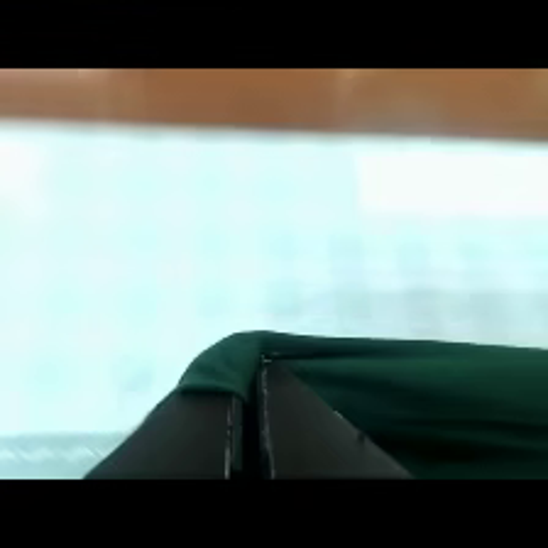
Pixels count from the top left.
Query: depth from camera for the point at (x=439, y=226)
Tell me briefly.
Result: Somewhere near 67.2 centimetres.
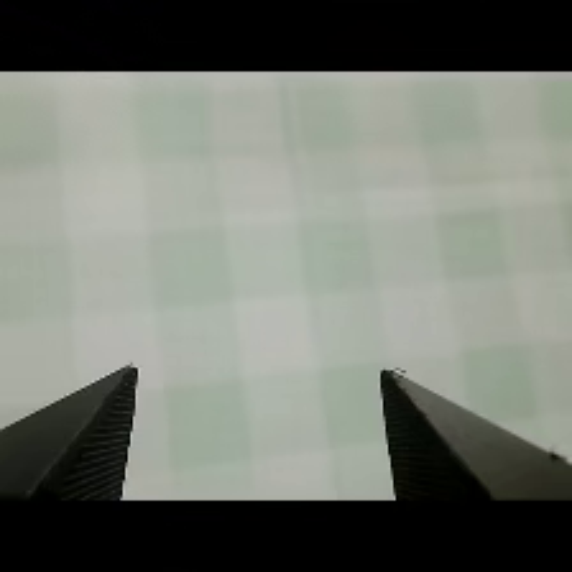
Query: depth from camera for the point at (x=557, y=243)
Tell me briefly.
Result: Somewhere near 34.2 centimetres.
